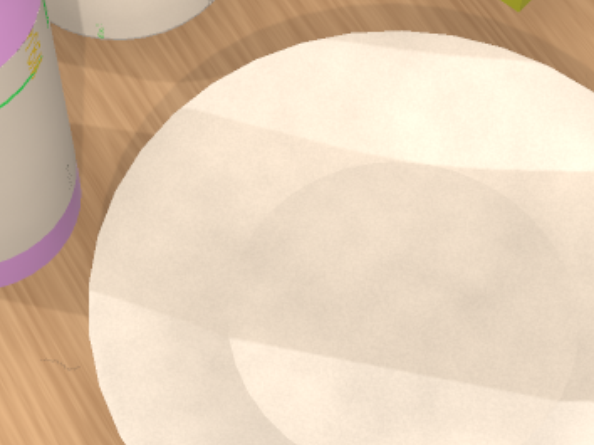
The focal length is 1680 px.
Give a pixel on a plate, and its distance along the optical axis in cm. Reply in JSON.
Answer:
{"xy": [406, 309], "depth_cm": 47.7}

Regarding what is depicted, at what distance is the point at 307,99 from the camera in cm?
49.9

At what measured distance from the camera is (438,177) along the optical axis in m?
0.497

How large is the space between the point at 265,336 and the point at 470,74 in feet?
0.333

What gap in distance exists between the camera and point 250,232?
1.599ft

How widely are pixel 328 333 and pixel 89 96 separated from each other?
108 millimetres

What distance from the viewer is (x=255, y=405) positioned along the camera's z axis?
462 mm

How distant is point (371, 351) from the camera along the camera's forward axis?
47.1cm

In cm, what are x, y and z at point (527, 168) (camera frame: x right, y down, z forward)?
(6.8, -1.6, 49.4)

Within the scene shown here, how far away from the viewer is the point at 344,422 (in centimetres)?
46.1

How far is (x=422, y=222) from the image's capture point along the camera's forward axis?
1.608 ft

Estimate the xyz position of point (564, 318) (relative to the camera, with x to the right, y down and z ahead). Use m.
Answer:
(0.075, 0.027, 0.476)

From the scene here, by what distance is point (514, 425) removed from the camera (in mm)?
461
